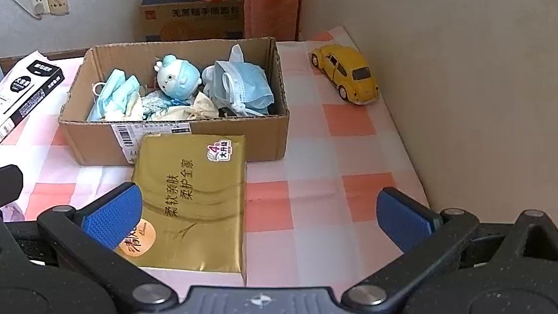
**Question:** How wide is the yellow toy car seen at column 345, row 66 where the fingers would close on it? Use centimeters. Answer in JSON.
**Answer:** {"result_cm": 5.1}

**Question:** Distance of the blue plush toy seen at column 179, row 80 relative to the yellow toy car seen at column 345, row 66? Use centimeters. Answer in JSON.
**Answer:** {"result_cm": 20.2}

